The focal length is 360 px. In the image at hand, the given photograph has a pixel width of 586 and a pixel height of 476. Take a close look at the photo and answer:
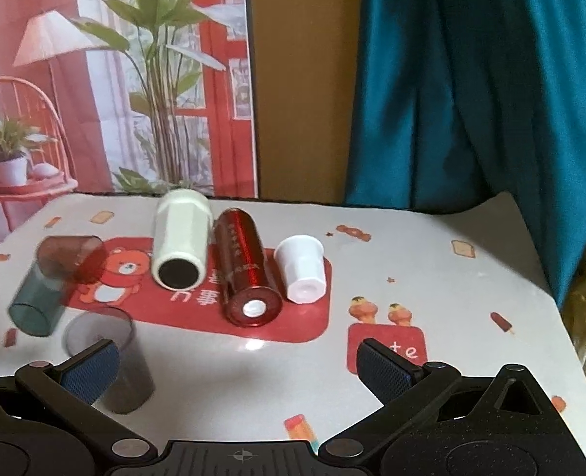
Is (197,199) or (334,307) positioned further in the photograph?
(197,199)

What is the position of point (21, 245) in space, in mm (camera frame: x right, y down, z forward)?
(-507, 8, 544)

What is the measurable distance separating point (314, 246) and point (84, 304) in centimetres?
32.1

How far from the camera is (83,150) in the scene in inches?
32.48

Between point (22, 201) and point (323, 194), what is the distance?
876mm

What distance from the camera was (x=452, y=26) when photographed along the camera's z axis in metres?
0.403

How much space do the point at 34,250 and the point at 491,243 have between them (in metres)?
0.809

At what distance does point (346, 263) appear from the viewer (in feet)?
1.720

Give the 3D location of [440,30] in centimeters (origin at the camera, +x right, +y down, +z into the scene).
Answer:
(21.9, -29.3, 42.5)

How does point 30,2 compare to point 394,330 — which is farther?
point 30,2

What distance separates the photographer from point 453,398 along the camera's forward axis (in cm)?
8.0

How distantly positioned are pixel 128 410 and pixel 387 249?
0.428 metres

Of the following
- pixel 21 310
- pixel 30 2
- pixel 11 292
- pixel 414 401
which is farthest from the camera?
pixel 30 2

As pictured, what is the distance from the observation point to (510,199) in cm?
56.3

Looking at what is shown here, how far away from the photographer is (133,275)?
0.487m

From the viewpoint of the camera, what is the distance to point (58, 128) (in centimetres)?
77.5

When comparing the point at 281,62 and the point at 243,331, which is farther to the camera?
the point at 281,62

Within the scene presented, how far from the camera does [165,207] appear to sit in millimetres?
494

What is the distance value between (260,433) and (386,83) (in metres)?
0.510

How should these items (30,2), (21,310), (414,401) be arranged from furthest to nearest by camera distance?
(30,2) > (21,310) > (414,401)

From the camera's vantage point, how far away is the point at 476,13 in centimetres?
35.7

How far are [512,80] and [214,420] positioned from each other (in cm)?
51.8

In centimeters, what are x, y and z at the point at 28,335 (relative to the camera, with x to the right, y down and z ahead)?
(-34.1, 12.6, 36.8)
